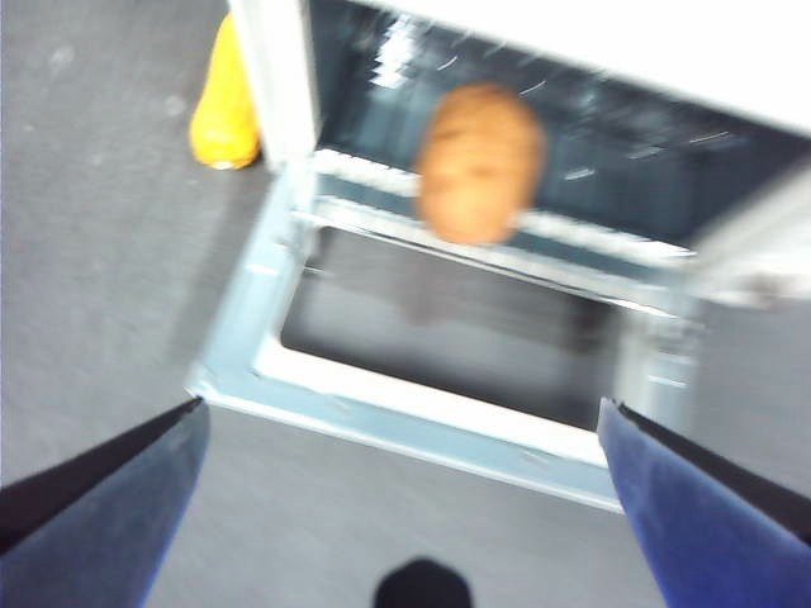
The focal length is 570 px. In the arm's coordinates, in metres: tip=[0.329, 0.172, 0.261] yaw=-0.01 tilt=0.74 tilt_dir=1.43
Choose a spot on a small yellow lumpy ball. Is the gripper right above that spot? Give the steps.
Small yellow lumpy ball: at (224, 114)
Where the gripper would land: (364, 477)
Gap right in the image ≈ -0.101 m
Gap up in the image ≈ 0.220 m
Image right, in the arm's axes = (cos(yaw), sin(yaw)) = (cos(-0.01), sin(-0.01)) = (1.000, -0.010)
Image up, in the arm's axes = (-sin(yaw), cos(yaw)) = (0.010, 1.000)
Move = gap right × image right + gap up × image up = -0.101 × (1.000, -0.010) + 0.220 × (0.010, 1.000) = (-0.099, 0.221) m
Goal = tip + move = (0.329, 0.172) + (-0.099, 0.221) = (0.230, 0.393) m
Length of the move = √((-0.099)² + 0.221²) = 0.242 m
Lined up (within 0.02 m)? 0.242 ≥ 0.02, so no
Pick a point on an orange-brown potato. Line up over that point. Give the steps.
Orange-brown potato: at (480, 160)
Where the gripper would land: (364, 477)
Gap right in the image ≈ 0.044 m
Gap up in the image ≈ 0.139 m
Image right, in the arm's axes = (cos(yaw), sin(yaw)) = (cos(-0.01), sin(-0.01)) = (1.000, -0.010)
Image up, in the arm's axes = (-sin(yaw), cos(yaw)) = (0.010, 1.000)
Move = gap right × image right + gap up × image up = 0.044 × (1.000, -0.010) + 0.139 × (0.010, 1.000) = (0.045, 0.139) m
Goal = tip + move = (0.329, 0.172) + (0.045, 0.139) = (0.374, 0.311) m
Length of the move = √(0.045² + 0.139²) = 0.146 m
Lined up before moving (within 0.02 m)? 0.146 ≥ 0.02, so no
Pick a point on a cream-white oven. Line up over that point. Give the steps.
Cream-white oven: at (273, 76)
Where the gripper would land: (364, 477)
Gap right in the image ≈ -0.059 m
Gap up in the image ≈ 0.178 m
Image right, in the arm's axes = (cos(yaw), sin(yaw)) = (cos(-0.01), sin(-0.01)) = (1.000, -0.010)
Image up, in the arm's axes = (-sin(yaw), cos(yaw)) = (0.010, 1.000)
Move = gap right × image right + gap up × image up = -0.059 × (1.000, -0.010) + 0.178 × (0.010, 1.000) = (-0.057, 0.179) m
Goal = tip + move = (0.329, 0.172) + (-0.057, 0.179) = (0.272, 0.351) m
Length of the move = √((-0.057)² + 0.179²) = 0.188 m
Lined up before moving (within 0.02 m)? 0.188 ≥ 0.02, so no
